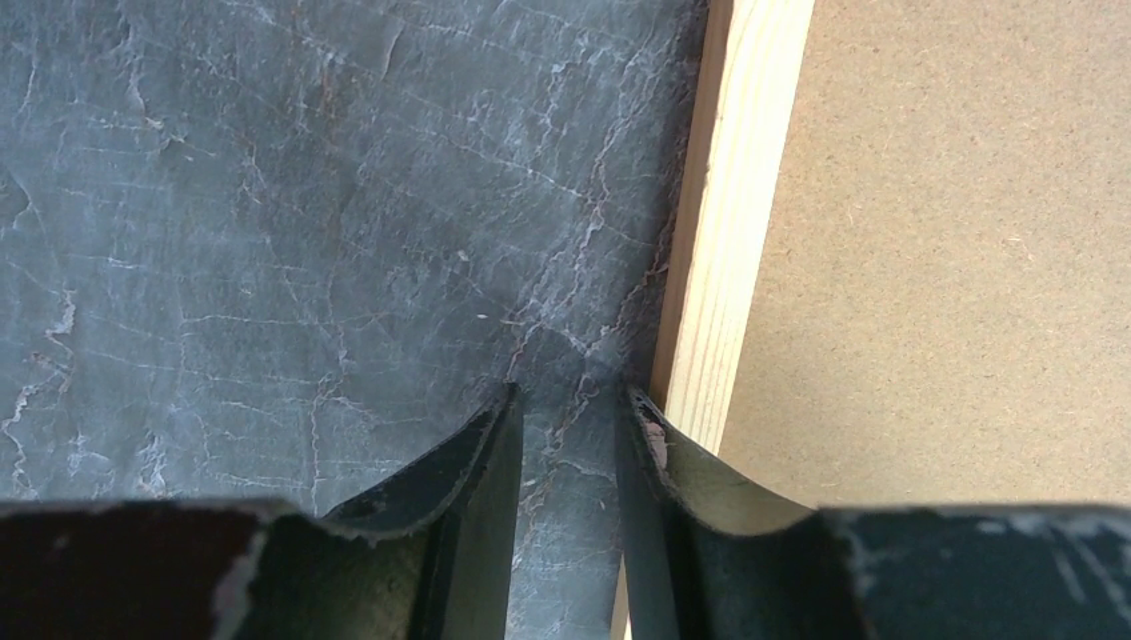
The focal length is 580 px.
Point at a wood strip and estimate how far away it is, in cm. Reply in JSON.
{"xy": [755, 27], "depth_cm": 10.7}
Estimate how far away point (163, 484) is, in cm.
16.1
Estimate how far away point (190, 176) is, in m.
0.130
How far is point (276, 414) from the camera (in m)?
0.153
